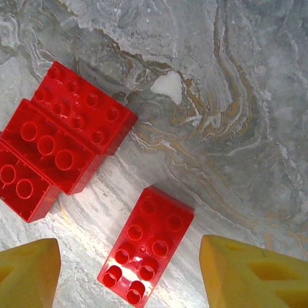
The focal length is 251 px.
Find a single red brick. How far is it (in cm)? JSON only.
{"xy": [146, 247], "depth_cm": 14.1}
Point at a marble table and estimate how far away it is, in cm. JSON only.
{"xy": [242, 96], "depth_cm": 14.8}
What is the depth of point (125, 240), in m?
0.145
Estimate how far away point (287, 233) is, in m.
0.139
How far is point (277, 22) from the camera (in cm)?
14.5
